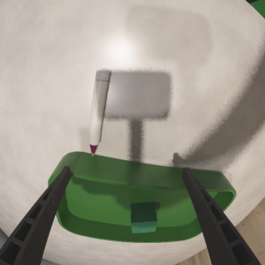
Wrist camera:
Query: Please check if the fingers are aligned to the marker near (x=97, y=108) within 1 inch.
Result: no
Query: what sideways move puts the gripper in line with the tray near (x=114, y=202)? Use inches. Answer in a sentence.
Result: Lining my fingers up with the tray near (x=114, y=202) takes a sideways move of 0.8 inches left.
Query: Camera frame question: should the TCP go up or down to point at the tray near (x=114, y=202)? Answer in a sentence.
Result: In this camera frame, the fingers aim at the tray near (x=114, y=202) once they move down.
